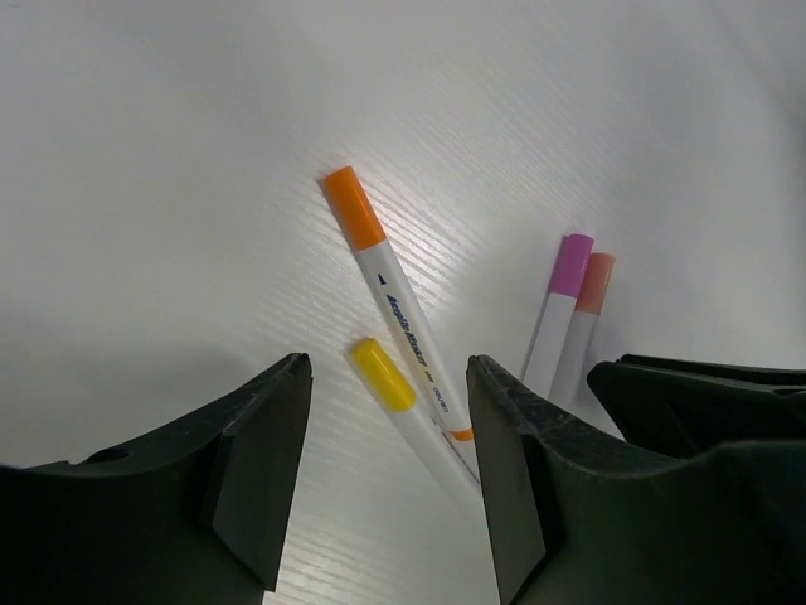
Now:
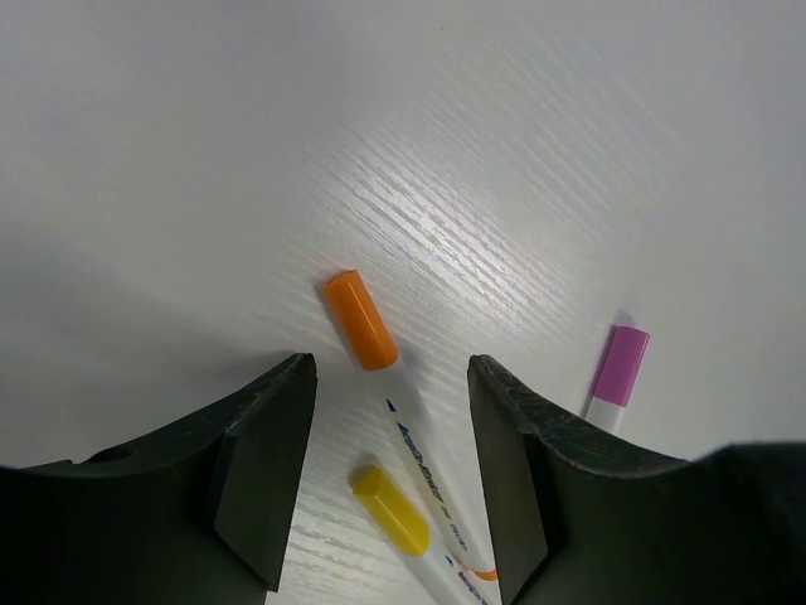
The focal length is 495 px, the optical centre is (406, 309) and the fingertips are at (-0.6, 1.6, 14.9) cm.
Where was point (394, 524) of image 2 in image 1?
[386, 380]
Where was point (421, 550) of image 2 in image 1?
[408, 404]
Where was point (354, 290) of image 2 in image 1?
[349, 180]
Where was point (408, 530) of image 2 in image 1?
[396, 384]
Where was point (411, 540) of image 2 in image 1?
[399, 393]
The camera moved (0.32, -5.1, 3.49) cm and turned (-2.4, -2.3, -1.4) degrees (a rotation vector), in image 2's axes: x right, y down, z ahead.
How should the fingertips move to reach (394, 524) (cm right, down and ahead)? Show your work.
In image 1: (386, 380)
Lens distortion: small
Without the rotation = (386, 380) rotated by (2.4, 2.3, 1.4) degrees = (404, 359)
Disparity in y = 359 − 524 = -165 px
Pixels from centre = 359 − 309 = 50 px
Depth = (focal length × move down − pixels from centre × move ahead) ÷ disparity = (495 × (-5.1) − 50 × 3.49) ÷ (-165) = (-2524.5 − 174.5) ÷ (-165) = -2699 ÷ (-165) = 16.4 cm
Right of the camera = (x − centre x) × depth ÷ focal length = (394 − 406) × 16.4 ÷ 495 = -0.4 cm
Down from the camera = (y − centre y) × depth ÷ focal length = (524 − 309) × 16.4 ÷ 495 = 7.1 cm
From the fingertips = (right, down, depth) − fingertips = (-0.4, 7.1, 16.4) − (-0.6, 1.6, 14.9) = (0.2, 5.5, 1.5) cm
If I closed now, would that point be between the fingertips? no
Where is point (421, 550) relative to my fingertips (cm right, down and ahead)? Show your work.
In image 1: (408, 404)
Lens distortion: small
Without the rotation = (408, 404) rotated by (2.4, 2.3, 1.4) degrees = (426, 383)
Disparity in y = 383 − 550 = -167 px
Pixels from centre = 383 − 309 = 74 px
Depth = (focal length × move down − pixels from centre × move ahead) ÷ disparity = (495 × (-5.1) − 74 × 3.49) ÷ (-167) = (-2524.5 − 258.26) ÷ (-167) = -2782.76 ÷ (-167) = 16.7 cm
Right of the camera = (x − centre x) × depth ÷ focal length = (421 − 406) × 16.7 ÷ 495 = 0.5 cm
Down from the camera = (y − centre y) × depth ÷ focal length = (550 − 309) × 16.7 ÷ 495 = 8.1 cm
From the fingertips = (right, down, depth) − fingertips = (0.5, 8.1, 16.7) − (-0.6, 1.6, 14.9) = (1.1, 6.5, 1.8) cm
If I closed now, would that point be between the fingertips? no
